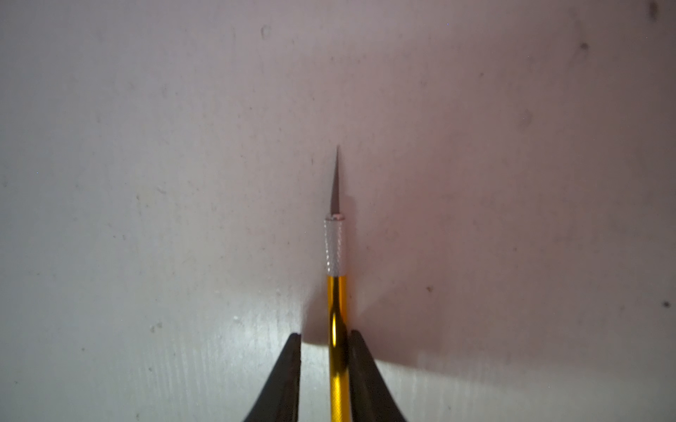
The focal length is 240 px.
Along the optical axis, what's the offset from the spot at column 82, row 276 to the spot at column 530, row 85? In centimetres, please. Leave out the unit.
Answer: -4.9
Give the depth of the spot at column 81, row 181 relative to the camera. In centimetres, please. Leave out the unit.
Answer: 11.4
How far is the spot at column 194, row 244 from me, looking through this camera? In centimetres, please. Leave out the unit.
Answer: 10.6
